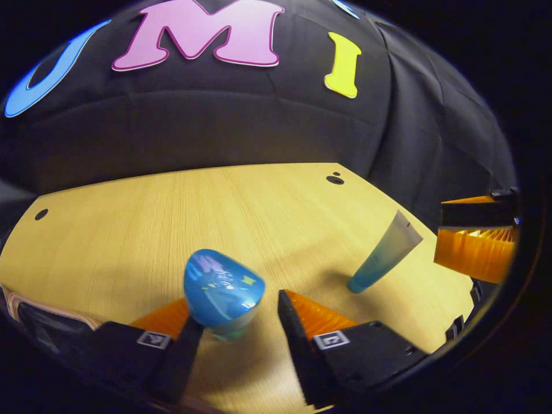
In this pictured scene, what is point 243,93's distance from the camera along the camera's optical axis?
13.82 inches

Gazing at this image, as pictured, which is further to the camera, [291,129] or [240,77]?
[291,129]

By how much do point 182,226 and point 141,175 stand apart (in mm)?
267

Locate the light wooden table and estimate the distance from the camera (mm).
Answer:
(198,218), 302 mm

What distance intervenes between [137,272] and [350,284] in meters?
0.29

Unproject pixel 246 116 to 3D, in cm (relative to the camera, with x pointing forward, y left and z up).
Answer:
(40.3, 6.3, 25.2)

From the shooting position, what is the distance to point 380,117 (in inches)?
22.35

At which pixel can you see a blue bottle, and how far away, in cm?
[223,294], 6.7 cm

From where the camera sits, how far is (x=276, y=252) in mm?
267

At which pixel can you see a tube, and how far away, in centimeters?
[386, 253], 17.7 centimeters

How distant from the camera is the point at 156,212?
0.29m

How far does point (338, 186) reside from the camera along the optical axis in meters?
0.50

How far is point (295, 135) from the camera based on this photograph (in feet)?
1.66

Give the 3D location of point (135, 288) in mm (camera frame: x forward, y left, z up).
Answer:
(162, 172, -118)

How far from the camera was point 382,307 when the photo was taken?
0.638 feet

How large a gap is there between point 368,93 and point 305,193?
0.50 metres

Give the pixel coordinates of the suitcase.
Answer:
[44, 322]

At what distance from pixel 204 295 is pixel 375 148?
85.0 centimetres

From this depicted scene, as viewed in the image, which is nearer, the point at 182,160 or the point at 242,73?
the point at 242,73

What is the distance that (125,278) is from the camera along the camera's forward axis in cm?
16.8

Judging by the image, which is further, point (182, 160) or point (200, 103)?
point (182, 160)
